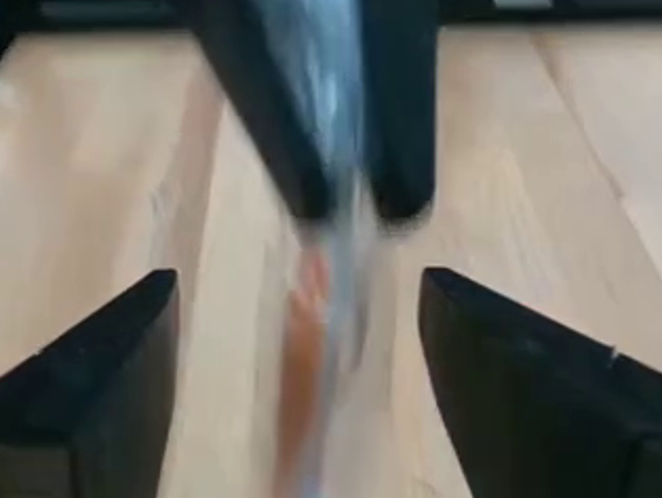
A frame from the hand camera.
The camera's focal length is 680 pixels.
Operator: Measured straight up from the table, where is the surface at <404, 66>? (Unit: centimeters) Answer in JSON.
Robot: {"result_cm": 22.6}
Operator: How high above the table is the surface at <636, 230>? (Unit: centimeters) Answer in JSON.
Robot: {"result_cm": 0.0}
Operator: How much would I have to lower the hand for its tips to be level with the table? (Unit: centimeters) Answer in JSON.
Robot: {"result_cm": 18.3}
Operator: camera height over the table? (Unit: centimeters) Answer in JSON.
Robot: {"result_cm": 26.8}
